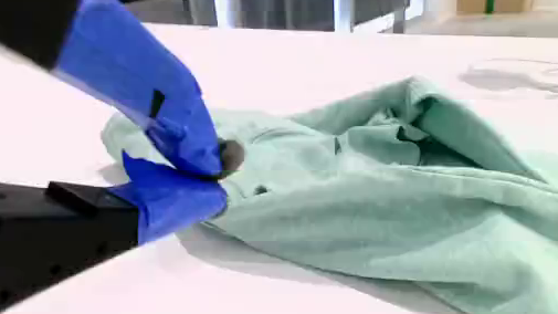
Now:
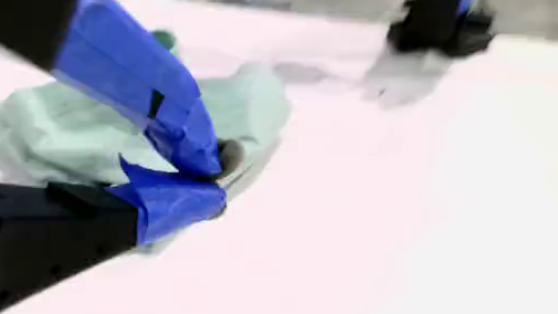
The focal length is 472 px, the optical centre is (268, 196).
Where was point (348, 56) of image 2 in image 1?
[545, 79]
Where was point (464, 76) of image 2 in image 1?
out of view
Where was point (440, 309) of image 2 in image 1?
out of view
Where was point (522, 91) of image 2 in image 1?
out of view
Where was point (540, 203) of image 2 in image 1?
out of view
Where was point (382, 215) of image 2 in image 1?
out of view
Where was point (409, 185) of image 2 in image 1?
out of view
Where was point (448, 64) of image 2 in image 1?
out of view
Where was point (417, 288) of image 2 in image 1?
out of view
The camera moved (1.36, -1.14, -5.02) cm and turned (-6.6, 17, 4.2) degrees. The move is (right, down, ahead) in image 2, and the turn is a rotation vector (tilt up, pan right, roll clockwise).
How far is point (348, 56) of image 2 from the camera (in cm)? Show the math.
Same point in image 1: (545, 79)
Lens distortion: too large to triangulate
Estimated depth ≈ 49.3 cm
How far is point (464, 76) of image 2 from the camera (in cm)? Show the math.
Same point in image 1: out of view, so can't triangulate
Estimated depth ≈ 45.5 cm
